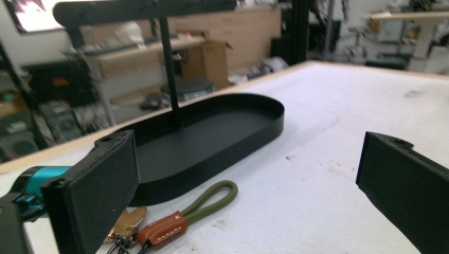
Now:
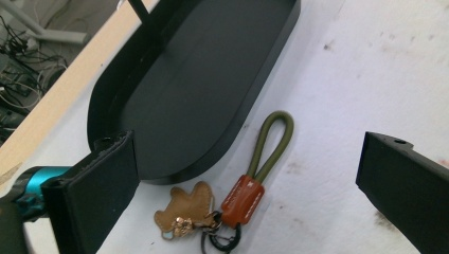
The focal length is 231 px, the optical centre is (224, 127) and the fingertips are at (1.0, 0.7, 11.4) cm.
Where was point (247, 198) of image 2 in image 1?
[168, 227]
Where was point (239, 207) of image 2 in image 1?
[156, 229]
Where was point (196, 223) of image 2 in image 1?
[116, 233]
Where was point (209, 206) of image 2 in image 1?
[135, 224]
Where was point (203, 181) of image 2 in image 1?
[145, 207]
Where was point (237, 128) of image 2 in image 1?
[194, 184]
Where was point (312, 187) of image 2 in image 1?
[227, 243]
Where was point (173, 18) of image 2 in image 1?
[195, 119]
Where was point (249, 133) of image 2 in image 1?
[201, 191]
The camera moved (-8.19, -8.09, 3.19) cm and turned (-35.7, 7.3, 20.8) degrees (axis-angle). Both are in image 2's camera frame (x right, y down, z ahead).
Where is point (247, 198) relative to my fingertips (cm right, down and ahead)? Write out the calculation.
In image 1: (168, 227)
Lens distortion: small
Without the rotation = (168, 227) rotated by (35.7, -7.3, -20.8) degrees = (154, 98)
Shift in y = 98 - 198 = -100 px
Pixels from centre = 98 - 127 = -29 px
Depth = (focal length * move down - pixels from centre * move ahead) / shift = (231 * (-8.09) - (-29) * 3.19) / (-100) = (-1868.79 - (-92.51)) / (-100) = -1776.28 / (-100) = 17.8 cm
Right of the camera = (x - centre x) * depth / focal length = (247 - 224) * 17.8 / 231 = 1.8 cm
Down from the camera = (y - centre y) * depth / focal length = (198 - 127) * 17.8 / 231 = 5.5 cm
Offset = (right, down, depth) - fingertips = (1.8, 5.5, 17.8) - (1.0, 0.7, 11.4) = (0.8, 4.8, 6.4) cm
Is that point where the fingertips would close? no
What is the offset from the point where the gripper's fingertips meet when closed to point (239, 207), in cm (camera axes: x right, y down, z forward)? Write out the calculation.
In image 1: (156, 229)
Lens distortion: small
Without the rotation = (156, 229) rotated by (35.7, -7.3, -20.8) degrees = (144, 104)
Shift in y = 104 - 207 = -103 px
Pixels from centre = 104 - 127 = -23 px
Depth = (focal length * move down - pixels from centre * move ahead) / shift = (231 * (-8.09) - (-23) * 3.19) / (-103) = (-1868.79 - (-73.37)) / (-103) = -1795.42 / (-103) = 17.4 cm
Right of the camera = (x - centre x) * depth / focal length = (239 - 224) * 17.4 / 231 = 1.1 cm
Down from the camera = (y - centre y) * depth / focal length = (207 - 127) * 17.4 / 231 = 6.0 cm
Offset = (right, down, depth) - fingertips = (1.1, 6.0, 17.4) - (1.0, 0.7, 11.4) = (0.1, 5.3, 6.0) cm
Is that point where the fingertips would close? no
